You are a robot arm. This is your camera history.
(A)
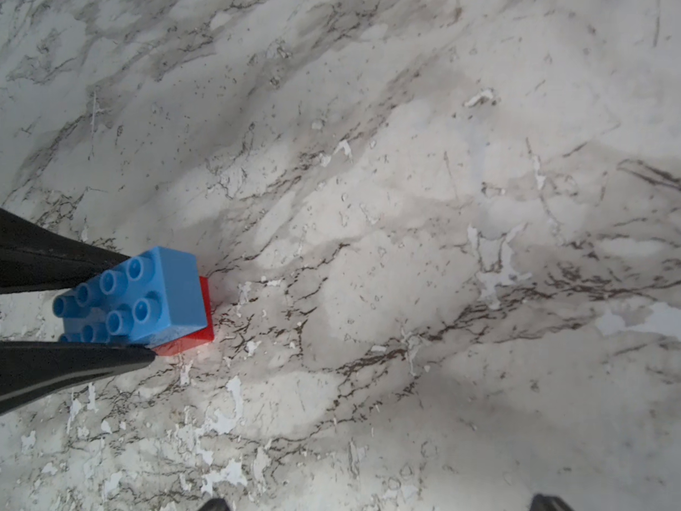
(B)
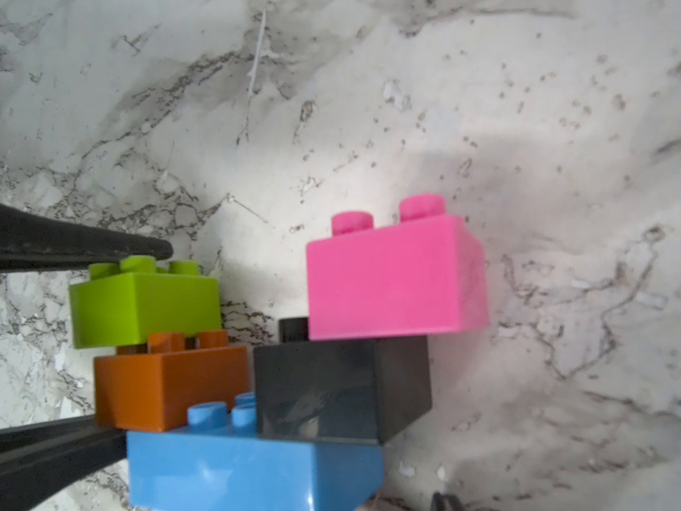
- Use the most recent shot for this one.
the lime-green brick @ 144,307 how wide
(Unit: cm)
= 2.3
